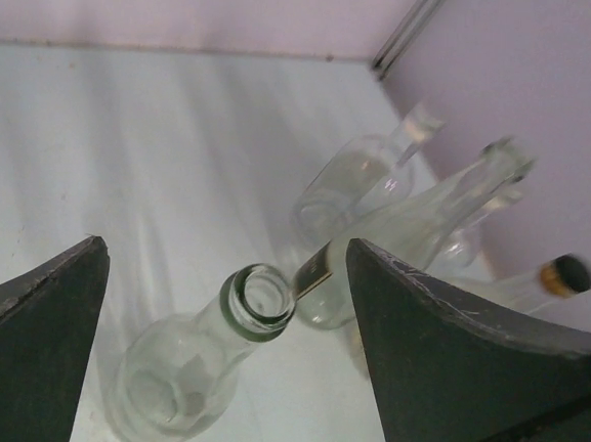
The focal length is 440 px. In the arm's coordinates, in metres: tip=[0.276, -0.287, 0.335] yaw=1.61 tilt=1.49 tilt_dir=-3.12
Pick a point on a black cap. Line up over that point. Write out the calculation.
Black cap: pixel (576, 273)
Going straight down, the gripper lands at: (116, 404)
Offset right in the image ~ 0.298 m
Offset up in the image ~ 0.066 m
Image right, in the arm's axes = (cos(yaw), sin(yaw)) = (cos(1.61), sin(1.61)) = (-0.039, 0.999)
Image up, in the arm's axes = (-sin(yaw), cos(yaw)) = (-0.999, -0.039)
Move = offset right * image right + offset up * image up = 0.298 * (-0.039, 0.999) + 0.066 * (-0.999, -0.039) = (-0.078, 0.295) m
Target = tip + move = (0.276, -0.287) + (-0.078, 0.295) = (0.198, 0.008) m
Distance to move = sqrt((-0.078)**2 + 0.295**2) = 0.305 m
Lined up before the move (within 0.02 m)? 0.305 >= 0.02, so no
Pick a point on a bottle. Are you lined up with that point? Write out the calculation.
Bottle: pixel (410, 226)
Going straight down, the gripper lands at: (116, 404)
Offset right in the image ~ 0.212 m
Offset up in the image ~ 0.126 m
Image right, in the arm's axes = (cos(yaw), sin(yaw)) = (cos(1.61), sin(1.61)) = (-0.039, 0.999)
Image up, in the arm's axes = (-sin(yaw), cos(yaw)) = (-0.999, -0.039)
Move = offset right * image right + offset up * image up = 0.212 * (-0.039, 0.999) + 0.126 * (-0.999, -0.039) = (-0.134, 0.207) m
Target = tip + move = (0.276, -0.287) + (-0.134, 0.207) = (0.142, -0.080) m
Distance to move = sqrt((-0.134)**2 + 0.207**2) = 0.247 m
Lined up (within 0.02 m)? 0.247 >= 0.02, so no
